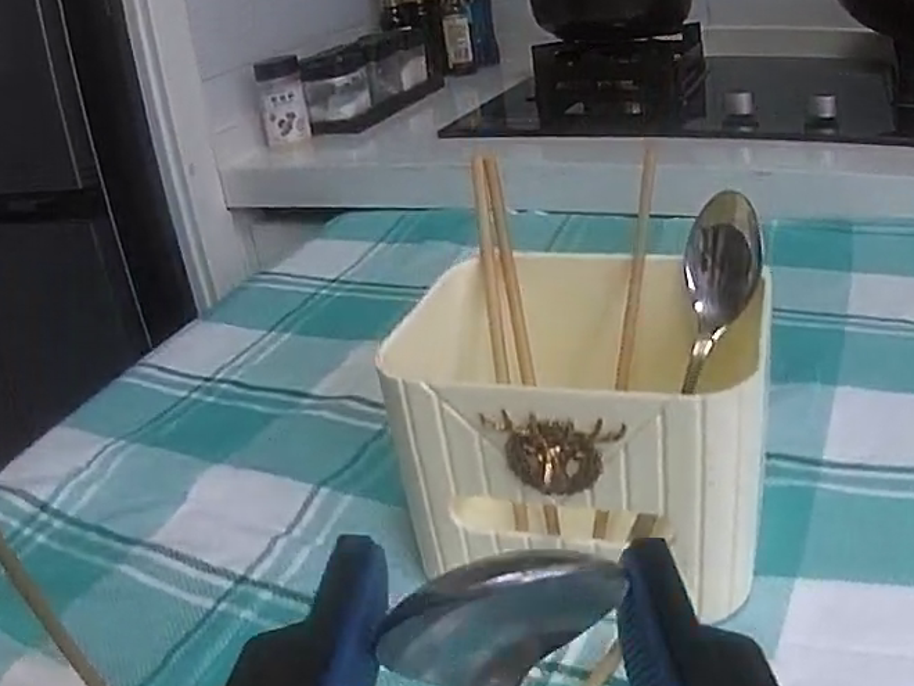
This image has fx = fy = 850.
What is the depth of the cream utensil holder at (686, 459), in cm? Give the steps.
Real span ≈ 15.2 cm
Opposite edges: (390, 422), (763, 443)
Apparent span = √((763 − 390)² + (443 − 422)²) = 374 px
Distance from the camera = focal length × real span ÷ apparent span = 850 × 15.2 ÷ 374 = 34.5 cm
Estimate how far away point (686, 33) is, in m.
1.027
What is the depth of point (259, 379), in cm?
61.5
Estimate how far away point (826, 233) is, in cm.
69.5
